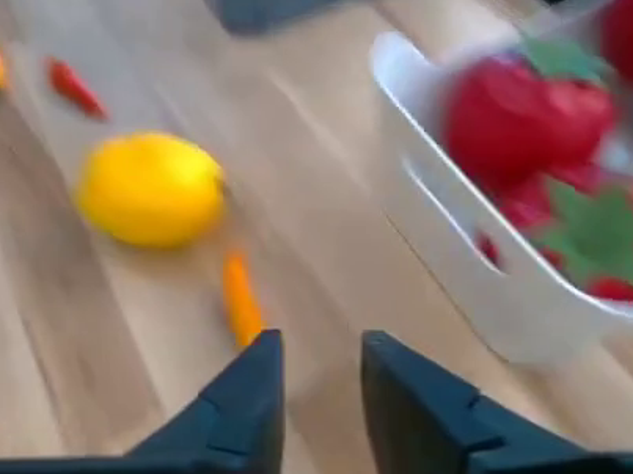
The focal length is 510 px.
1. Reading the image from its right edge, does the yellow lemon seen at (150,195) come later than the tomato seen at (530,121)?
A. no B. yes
B. yes
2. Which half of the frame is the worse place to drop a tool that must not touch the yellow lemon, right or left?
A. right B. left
B. left
